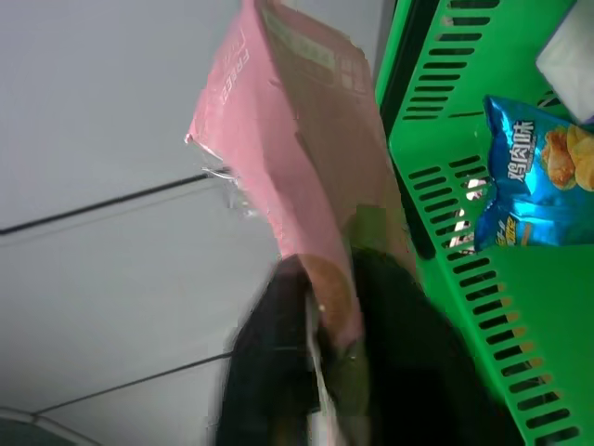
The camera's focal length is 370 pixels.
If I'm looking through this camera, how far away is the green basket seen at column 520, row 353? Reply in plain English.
The camera is 31.0 cm from the green basket seen at column 520, row 353.
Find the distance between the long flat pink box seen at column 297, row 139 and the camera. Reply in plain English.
About 7.9 cm from the camera.
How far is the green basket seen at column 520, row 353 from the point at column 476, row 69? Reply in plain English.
Just about 24.9 cm.
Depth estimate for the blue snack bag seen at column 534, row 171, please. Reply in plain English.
The depth is 28.8 cm.
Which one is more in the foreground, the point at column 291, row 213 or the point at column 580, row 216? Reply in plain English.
The nearer one is the point at column 291, row 213.
